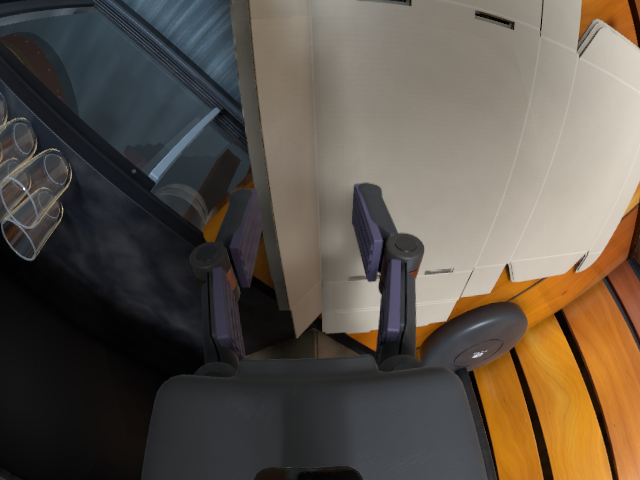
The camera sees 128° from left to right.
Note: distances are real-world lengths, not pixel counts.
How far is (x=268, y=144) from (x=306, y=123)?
0.031 metres

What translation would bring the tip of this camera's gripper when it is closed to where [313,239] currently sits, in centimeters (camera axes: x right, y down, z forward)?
(0.2, 0.9, 8.2)

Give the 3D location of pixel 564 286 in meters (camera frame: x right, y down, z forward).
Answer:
(0.374, 0.071, 0.320)

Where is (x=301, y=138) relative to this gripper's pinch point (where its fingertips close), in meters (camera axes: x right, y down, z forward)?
(-0.004, -0.051, 0.025)

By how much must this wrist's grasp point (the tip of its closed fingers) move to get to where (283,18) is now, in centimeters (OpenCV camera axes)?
(-1.1, -10.0, -2.6)

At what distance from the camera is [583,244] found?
0.824 ft

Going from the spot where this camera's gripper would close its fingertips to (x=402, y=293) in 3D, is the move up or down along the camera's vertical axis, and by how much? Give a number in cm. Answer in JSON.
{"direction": "down", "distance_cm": 2.6}

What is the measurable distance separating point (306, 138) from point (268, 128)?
33 mm

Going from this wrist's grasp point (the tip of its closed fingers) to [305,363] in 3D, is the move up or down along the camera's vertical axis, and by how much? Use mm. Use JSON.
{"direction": "down", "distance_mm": 37}

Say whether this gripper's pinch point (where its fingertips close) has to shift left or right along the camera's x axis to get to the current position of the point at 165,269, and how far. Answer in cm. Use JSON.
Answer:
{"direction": "left", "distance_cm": 16.5}

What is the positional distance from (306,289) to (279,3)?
0.681 ft

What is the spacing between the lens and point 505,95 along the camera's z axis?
149mm

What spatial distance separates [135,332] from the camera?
14.80 inches

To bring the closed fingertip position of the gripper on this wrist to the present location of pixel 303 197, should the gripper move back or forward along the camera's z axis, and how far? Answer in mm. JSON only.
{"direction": "forward", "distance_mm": 50}

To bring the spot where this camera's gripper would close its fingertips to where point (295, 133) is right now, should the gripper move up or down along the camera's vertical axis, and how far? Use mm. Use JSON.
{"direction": "up", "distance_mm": 52}

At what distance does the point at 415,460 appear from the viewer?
0.039 meters

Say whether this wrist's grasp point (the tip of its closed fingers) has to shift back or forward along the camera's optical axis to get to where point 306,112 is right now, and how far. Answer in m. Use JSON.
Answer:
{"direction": "forward", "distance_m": 0.019}

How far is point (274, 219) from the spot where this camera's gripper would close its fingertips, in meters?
0.041

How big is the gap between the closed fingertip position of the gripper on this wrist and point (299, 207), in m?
0.053

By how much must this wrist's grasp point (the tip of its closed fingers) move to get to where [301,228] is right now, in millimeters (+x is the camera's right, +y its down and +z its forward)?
(-6, 1, 62)
